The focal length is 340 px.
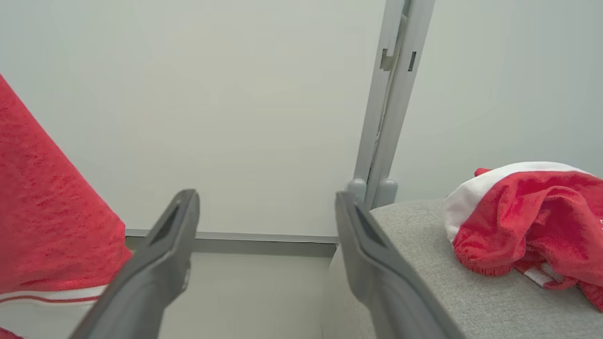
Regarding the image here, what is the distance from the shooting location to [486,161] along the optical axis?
0.767 metres

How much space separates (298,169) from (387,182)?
193mm

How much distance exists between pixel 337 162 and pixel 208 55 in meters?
0.335

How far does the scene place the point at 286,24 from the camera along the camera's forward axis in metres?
0.603

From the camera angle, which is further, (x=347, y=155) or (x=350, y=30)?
(x=347, y=155)

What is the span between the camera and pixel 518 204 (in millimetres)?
319

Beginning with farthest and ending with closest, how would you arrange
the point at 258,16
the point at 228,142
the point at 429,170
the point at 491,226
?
1. the point at 429,170
2. the point at 228,142
3. the point at 258,16
4. the point at 491,226

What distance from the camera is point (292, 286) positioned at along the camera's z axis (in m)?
0.765

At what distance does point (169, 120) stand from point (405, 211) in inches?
18.19

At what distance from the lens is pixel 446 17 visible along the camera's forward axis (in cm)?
63.2

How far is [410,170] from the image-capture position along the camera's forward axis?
0.763 metres

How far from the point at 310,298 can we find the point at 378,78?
472 millimetres

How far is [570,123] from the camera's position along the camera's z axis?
747 mm

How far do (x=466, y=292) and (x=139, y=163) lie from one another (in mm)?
613

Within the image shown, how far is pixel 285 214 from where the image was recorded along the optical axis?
778 millimetres

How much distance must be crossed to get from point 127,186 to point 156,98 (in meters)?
0.216

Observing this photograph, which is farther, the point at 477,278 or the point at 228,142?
the point at 228,142

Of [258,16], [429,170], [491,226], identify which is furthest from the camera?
[429,170]

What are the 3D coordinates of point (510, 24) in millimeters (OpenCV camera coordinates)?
(366, -256, 646)

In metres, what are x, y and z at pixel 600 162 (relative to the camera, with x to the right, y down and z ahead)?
(0.636, -0.015, 0.797)

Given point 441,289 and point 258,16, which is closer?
point 441,289

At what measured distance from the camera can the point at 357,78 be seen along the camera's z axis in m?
0.662

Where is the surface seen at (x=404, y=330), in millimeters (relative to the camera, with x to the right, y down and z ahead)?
(20, 31, 69)
